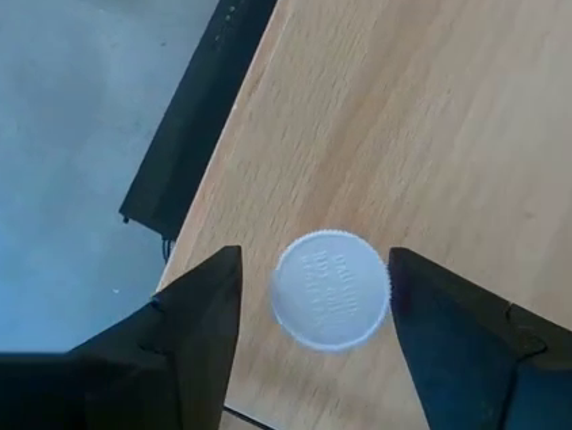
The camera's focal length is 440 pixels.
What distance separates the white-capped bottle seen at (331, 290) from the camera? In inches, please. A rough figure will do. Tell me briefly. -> Depth: 3 inches.
